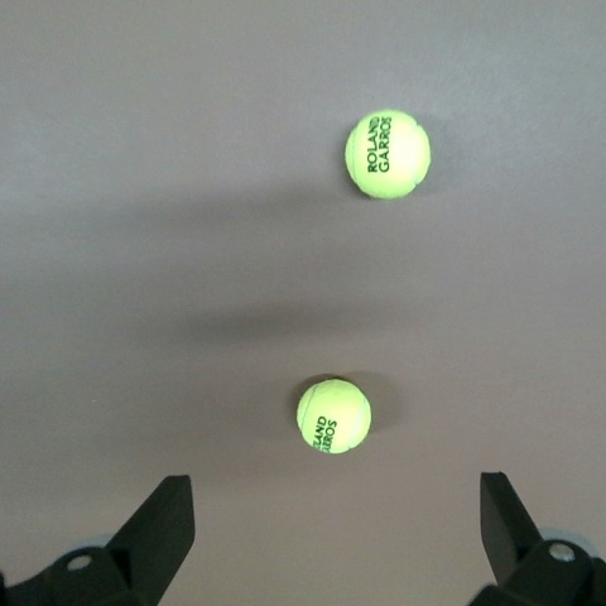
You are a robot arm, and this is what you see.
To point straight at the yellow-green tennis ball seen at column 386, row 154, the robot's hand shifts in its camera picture up.
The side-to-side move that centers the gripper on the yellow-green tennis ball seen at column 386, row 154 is one inch to the right.
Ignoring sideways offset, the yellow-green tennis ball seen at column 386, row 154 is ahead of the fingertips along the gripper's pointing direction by nine inches.
